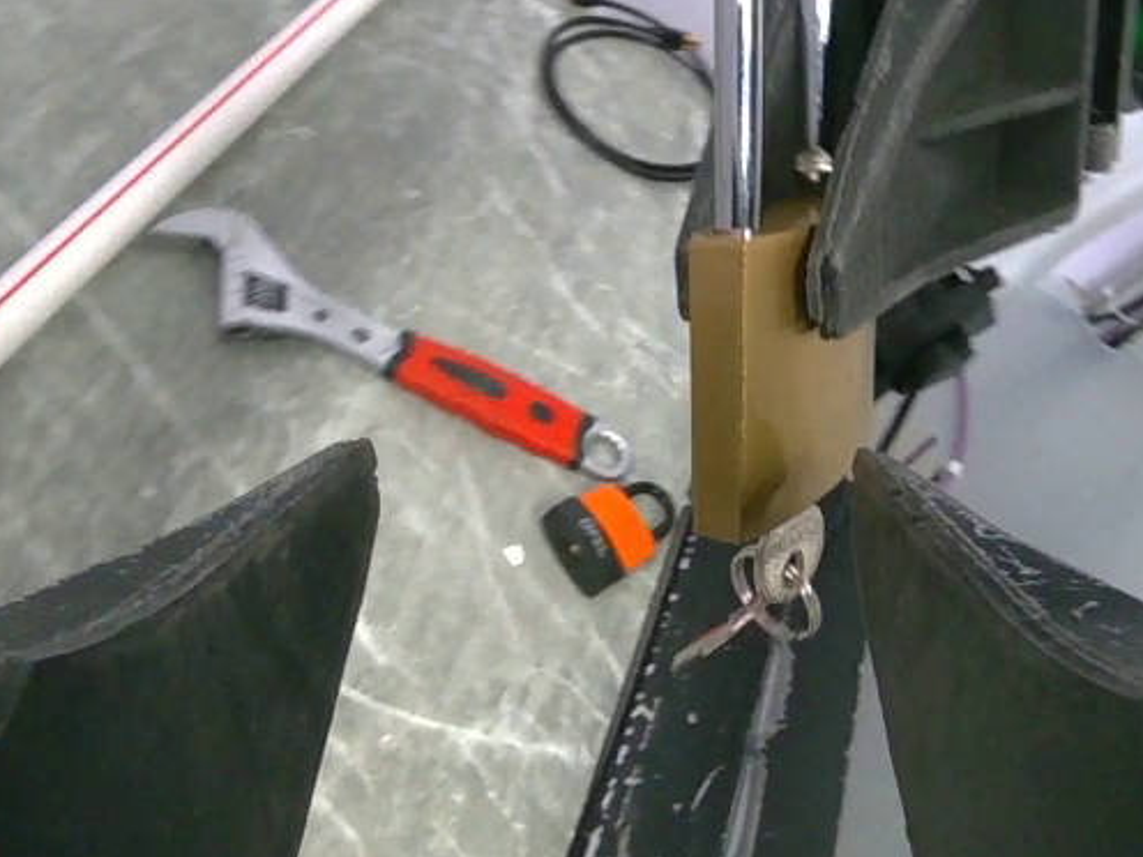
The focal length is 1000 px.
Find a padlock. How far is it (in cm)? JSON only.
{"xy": [602, 540], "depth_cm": 47.2}
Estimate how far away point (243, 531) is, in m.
0.106
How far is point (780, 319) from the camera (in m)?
0.142
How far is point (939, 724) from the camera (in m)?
0.103
